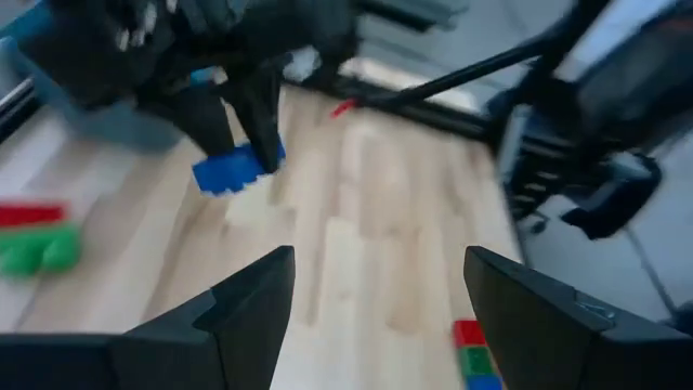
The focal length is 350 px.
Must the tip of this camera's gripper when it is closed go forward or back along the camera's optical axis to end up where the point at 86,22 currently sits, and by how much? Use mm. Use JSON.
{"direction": "forward", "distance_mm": 57}

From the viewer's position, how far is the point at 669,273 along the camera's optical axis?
2197 millimetres

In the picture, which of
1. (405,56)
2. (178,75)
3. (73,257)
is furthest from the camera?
(405,56)

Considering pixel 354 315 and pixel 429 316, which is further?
pixel 429 316

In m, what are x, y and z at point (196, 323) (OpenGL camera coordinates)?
(-0.027, -0.022, -0.061)

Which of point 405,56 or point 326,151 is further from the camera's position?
point 405,56

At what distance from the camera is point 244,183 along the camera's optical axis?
272mm

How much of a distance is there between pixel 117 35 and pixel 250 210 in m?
0.31

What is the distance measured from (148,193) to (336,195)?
249mm

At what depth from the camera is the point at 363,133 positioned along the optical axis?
64.3cm

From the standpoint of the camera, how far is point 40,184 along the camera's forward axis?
0.40 m

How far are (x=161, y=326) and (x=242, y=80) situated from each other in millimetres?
193

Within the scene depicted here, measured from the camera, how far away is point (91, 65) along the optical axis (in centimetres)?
17.2

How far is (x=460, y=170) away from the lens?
66.6 centimetres

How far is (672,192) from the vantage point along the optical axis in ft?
9.37

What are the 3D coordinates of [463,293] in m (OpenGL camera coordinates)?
(0.160, -0.132, -0.489)

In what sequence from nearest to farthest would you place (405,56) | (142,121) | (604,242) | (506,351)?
(506,351), (142,121), (604,242), (405,56)

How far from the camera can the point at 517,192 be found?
84.5cm

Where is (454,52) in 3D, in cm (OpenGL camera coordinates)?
(92.6, 129.1, -308.9)

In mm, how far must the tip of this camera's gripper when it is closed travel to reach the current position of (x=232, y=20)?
175

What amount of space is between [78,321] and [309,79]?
0.51m

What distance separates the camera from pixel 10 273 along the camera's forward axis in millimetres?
325

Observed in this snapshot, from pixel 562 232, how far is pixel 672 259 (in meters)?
0.99

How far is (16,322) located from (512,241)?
63.9cm

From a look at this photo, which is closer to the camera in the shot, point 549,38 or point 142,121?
point 142,121

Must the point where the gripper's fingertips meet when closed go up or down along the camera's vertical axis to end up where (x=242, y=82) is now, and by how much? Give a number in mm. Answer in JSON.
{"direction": "up", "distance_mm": 93}

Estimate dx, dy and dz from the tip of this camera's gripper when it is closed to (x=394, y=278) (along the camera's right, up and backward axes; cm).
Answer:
(5.0, -8.9, -36.0)
